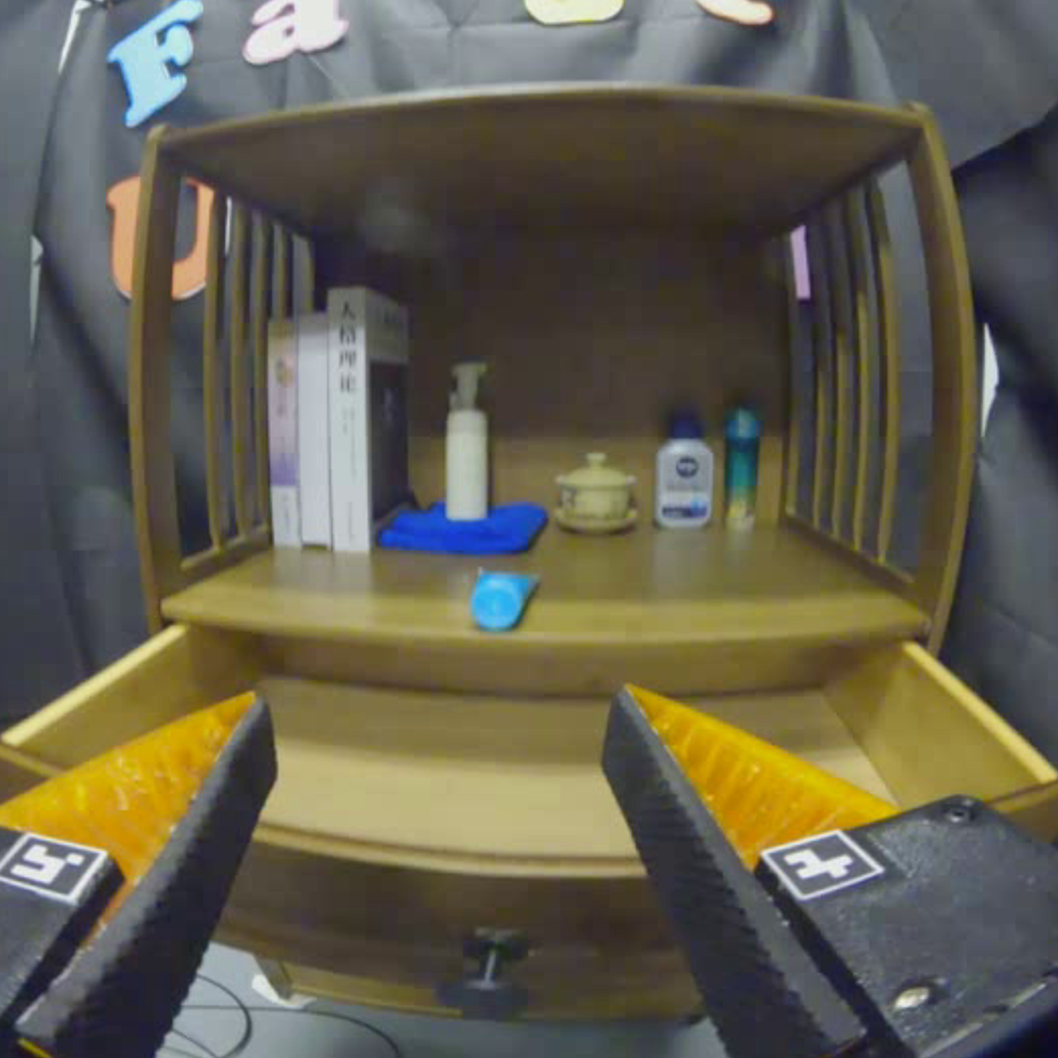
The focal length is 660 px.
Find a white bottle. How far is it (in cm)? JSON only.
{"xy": [472, 368], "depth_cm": 67.8}
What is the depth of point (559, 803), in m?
0.347
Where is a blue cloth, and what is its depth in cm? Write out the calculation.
Position in the image: (417, 531)
Endpoints: (382, 529), (541, 529)
Span in the image = 541 − 382 = 159 px
Actual span ≈ 14.7 cm
Distance = focal length × actual span ÷ span in the image = 660 × 14.7 ÷ 159 = 61.0 cm
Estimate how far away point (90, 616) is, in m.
1.136
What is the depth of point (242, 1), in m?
1.116
